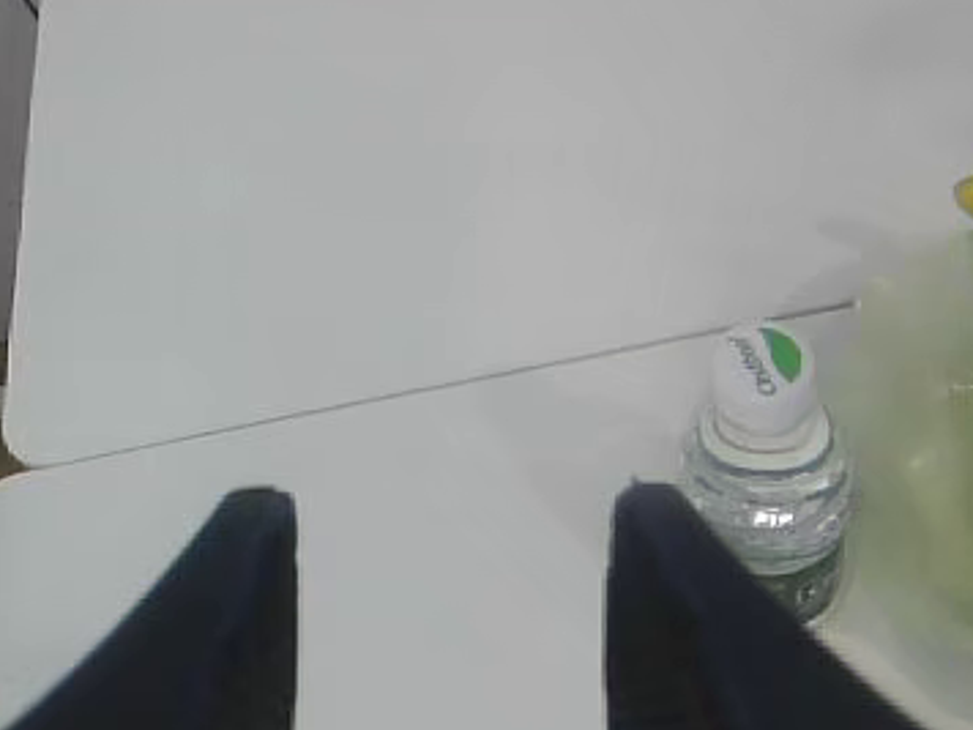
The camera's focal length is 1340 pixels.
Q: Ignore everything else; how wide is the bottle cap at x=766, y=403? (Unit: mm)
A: Close to 29 millimeters.
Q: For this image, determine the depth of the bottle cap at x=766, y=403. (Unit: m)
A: The depth is 0.410 meters.
